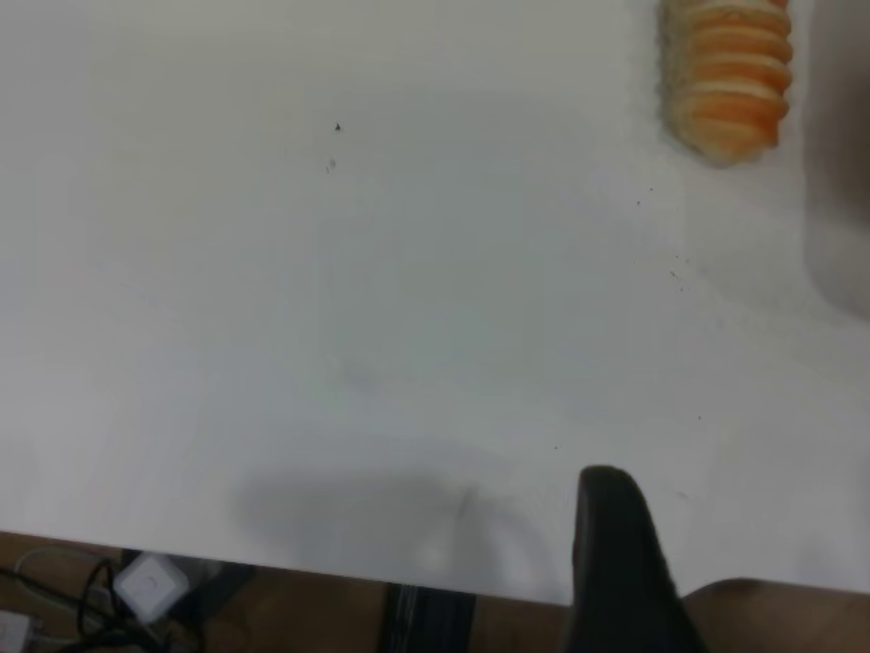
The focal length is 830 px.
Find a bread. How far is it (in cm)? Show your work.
Position in the image: (727, 67)
Edge pixels: (661, 82), (791, 82)
Size in pixels = 791 - 661 = 130 px
Real size ≈ 6.8 cm
Depth = focal length * real size / size in pixels = 830 * 6.8 / 130 = 43.4 cm
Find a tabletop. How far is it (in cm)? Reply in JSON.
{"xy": [340, 299], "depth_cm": 43.4}
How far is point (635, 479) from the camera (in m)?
0.423
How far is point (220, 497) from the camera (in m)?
0.411
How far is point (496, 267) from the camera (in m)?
0.442
